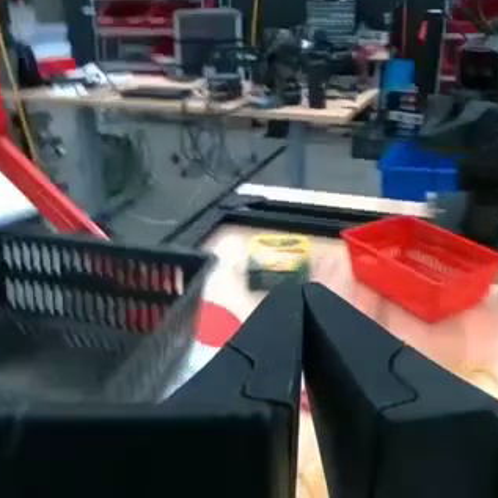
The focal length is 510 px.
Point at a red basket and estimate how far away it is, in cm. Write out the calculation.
Pixel: (413, 278)
Endpoints: (341, 236), (483, 295)
Size in pixels = √((483 − 341)² + (295 − 236)²) = 154 px
True size ≈ 16.7 cm
Distance from the camera = focal length × true size / size in pixels = 510 × 16.7 / 154 = 55.3 cm
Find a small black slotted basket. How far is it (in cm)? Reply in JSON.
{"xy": [25, 319], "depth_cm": 29.8}
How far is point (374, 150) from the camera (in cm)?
211.3
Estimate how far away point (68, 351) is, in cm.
27.4
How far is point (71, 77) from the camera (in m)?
2.550
